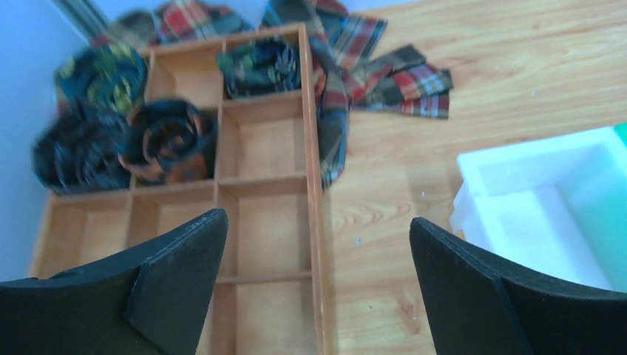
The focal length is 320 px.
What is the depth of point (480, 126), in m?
0.351
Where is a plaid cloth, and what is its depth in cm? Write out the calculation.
Pixel: (166, 164)
Edges: (124, 142), (216, 142)
Size in the image = 216 - 124 = 92 px
Actual size ≈ 8.4 cm
Distance = focal length * actual size / size in the image = 320 * 8.4 / 92 = 29.2 cm
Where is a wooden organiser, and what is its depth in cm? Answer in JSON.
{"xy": [266, 317], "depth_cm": 28.2}
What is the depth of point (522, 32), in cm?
40.6
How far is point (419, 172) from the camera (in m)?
0.337
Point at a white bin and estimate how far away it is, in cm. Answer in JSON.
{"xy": [540, 203], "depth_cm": 30.1}
